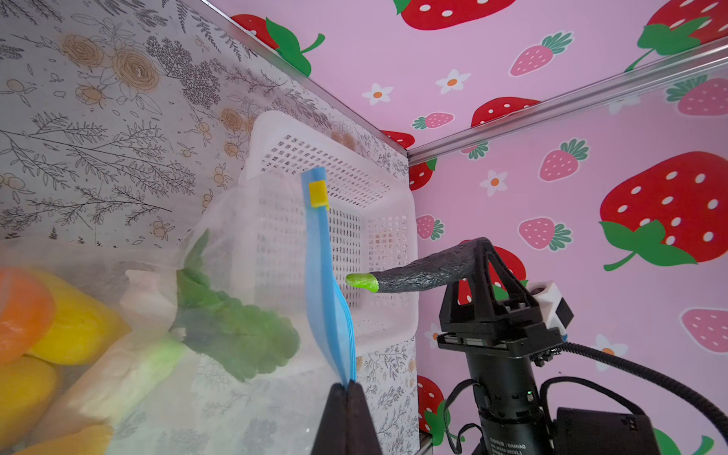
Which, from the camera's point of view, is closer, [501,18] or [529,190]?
[501,18]

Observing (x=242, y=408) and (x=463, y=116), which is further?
(x=463, y=116)

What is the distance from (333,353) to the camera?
94 millimetres

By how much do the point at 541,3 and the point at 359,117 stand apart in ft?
1.117

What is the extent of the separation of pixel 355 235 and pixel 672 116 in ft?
2.016

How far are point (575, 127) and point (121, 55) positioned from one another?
79.0 cm

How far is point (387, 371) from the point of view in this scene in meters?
0.590

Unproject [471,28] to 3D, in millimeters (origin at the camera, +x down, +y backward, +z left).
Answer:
(-295, -462, -168)

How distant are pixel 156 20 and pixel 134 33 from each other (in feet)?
0.113

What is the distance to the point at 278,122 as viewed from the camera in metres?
0.310

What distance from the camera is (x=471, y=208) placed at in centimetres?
73.6

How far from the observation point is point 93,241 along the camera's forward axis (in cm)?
24.1

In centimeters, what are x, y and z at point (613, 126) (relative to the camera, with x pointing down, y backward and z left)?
(-18.7, -59.3, -49.8)

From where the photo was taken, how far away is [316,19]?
16.65 inches

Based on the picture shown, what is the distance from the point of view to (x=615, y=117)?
0.594 meters

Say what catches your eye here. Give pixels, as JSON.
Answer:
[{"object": "long dark grey-black vegetable", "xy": [424, 272]}, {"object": "blue zipper", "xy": [322, 272]}]

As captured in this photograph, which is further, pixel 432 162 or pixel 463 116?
pixel 432 162

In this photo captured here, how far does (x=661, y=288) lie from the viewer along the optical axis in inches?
20.37
